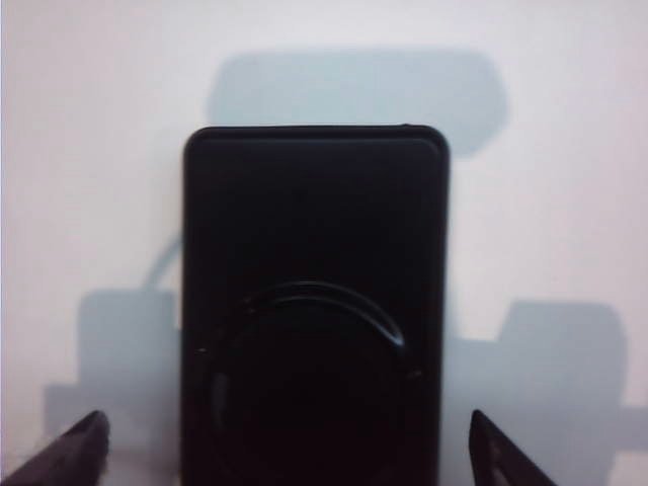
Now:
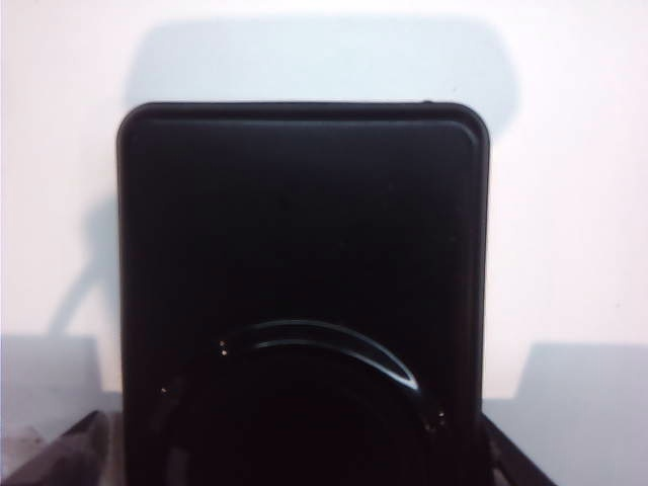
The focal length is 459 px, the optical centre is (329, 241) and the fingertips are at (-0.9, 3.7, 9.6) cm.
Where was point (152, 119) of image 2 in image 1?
[208, 140]
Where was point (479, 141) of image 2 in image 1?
[440, 153]
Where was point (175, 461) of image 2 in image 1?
[218, 383]
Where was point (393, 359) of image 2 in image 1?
[379, 312]
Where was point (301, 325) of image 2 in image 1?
[311, 285]
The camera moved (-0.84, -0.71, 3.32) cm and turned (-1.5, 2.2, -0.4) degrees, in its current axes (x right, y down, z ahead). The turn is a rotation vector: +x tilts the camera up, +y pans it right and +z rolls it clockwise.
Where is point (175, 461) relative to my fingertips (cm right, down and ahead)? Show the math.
Same point in image 1: (218, 383)
Lens distortion: small
Without the rotation = (218, 383) rotated by (1.5, -2.2, 0.4) degrees = (199, 370)
Shift in y = 370 - 461 = -91 px
Pixels from centre = 370 - 241 = 129 px
Depth = (focal length * move down - pixels from centre * move ahead) / shift = (459 * (-0.71) - 129 * 3.32) / (-91) = (-325.89 - 428.28) / (-91) = -754.17 / (-91) = 8.3 cm
Right of the camera = (x - centre x) * depth / focal length = (175 - 329) * 8.3 / 459 = -2.8 cm
Down from the camera = (y - centre y) * depth / focal length = (461 - 241) * 8.3 / 459 = 4.0 cm
From the fingertips = (right, down, depth) - fingertips = (-2.8, 4.0, 8.3) - (-0.9, 3.7, 9.6) = (-1.9, 0.3, -1.3) cm
Between the fingers? yes
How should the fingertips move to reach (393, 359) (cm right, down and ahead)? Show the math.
Same point in image 1: (379, 312)
Lens distortion: small
Without the rotation = (379, 312) rotated by (1.5, -2.2, 0.4) degrees = (361, 300)
Shift in y = 300 - 359 = -59 px
Pixels from centre = 300 - 241 = 59 px
Depth = (focal length * move down - pixels from centre * move ahead) / shift = (459 * (-0.71) - 59 * 3.32) / (-59) = (-325.89 - 195.88) / (-59) = -521.77 / (-59) = 8.8 cm
Right of the camera = (x - centre x) * depth / focal length = (393 - 329) * 8.8 / 459 = 1.2 cm
Down from the camera = (y - centre y) * depth / focal length = (359 - 241) * 8.8 / 459 = 2.3 cm
From the fingertips = (right, down, depth) - fingertips = (1.2, 2.3, 8.8) - (-0.9, 3.7, 9.6) = (2.1, -1.4, -0.8) cm
Between the fingers? maybe
